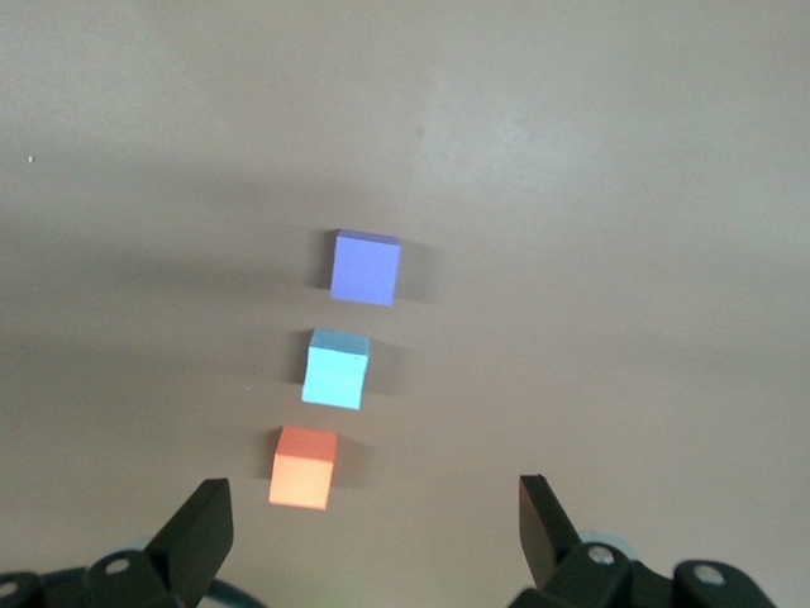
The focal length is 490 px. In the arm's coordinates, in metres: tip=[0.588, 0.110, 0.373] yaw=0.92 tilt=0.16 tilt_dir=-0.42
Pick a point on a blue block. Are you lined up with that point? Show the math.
Blue block: at (338, 355)
Going straight down, the gripper lands at: (380, 279)
Offset right in the image ≈ -0.043 m
Offset up in the image ≈ -0.076 m
Image right, in the arm's axes = (cos(yaw), sin(yaw)) = (cos(0.92), sin(0.92)) = (0.606, 0.796)
Image up, in the arm's axes = (-sin(yaw), cos(yaw)) = (-0.796, 0.606)
Move = offset right * image right + offset up * image up = -0.043 * (0.606, 0.796) + (-0.076) * (-0.796, 0.606) = (0.034, -0.080) m
Goal = tip + move = (0.588, 0.110) + (0.034, -0.080) = (0.622, 0.030) m
Distance to move = sqrt(0.034^2 + (-0.080)^2) = 0.087 m
Lined up (within 0.02 m)? 0.087 >= 0.02, so no
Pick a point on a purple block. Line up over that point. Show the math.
Purple block: at (367, 259)
Going straight down, the gripper lands at: (380, 279)
Offset right in the image ≈ -0.012 m
Offset up in the image ≈ 0.020 m
Image right, in the arm's axes = (cos(yaw), sin(yaw)) = (cos(0.92), sin(0.92)) = (0.606, 0.796)
Image up, in the arm's axes = (-sin(yaw), cos(yaw)) = (-0.796, 0.606)
Move = offset right * image right + offset up * image up = -0.012 * (0.606, 0.796) + 0.020 * (-0.796, 0.606) = (-0.023, 0.003) m
Goal = tip + move = (0.588, 0.110) + (-0.023, 0.003) = (0.565, 0.113) m
Distance to move = sqrt((-0.023)^2 + 0.003^2) = 0.023 m
Already lined up (within 0.02 m)? 0.023 >= 0.02, so no
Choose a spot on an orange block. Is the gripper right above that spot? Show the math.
Orange block: at (305, 452)
Going straight down, the gripper lands at: (380, 279)
Offset right in the image ≈ -0.086 m
Offset up in the image ≈ -0.192 m
Image right, in the arm's axes = (cos(yaw), sin(yaw)) = (cos(0.92), sin(0.92)) = (0.606, 0.796)
Image up, in the arm's axes = (-sin(yaw), cos(yaw)) = (-0.796, 0.606)
Move = offset right * image right + offset up * image up = -0.086 * (0.606, 0.796) + (-0.192) * (-0.796, 0.606) = (0.101, -0.185) m
Goal = tip + move = (0.588, 0.110) + (0.101, -0.185) = (0.689, -0.075) m
Distance to move = sqrt(0.101^2 + (-0.185)^2) = 0.211 m
Lined up (within 0.02 m)? 0.211 >= 0.02, so no
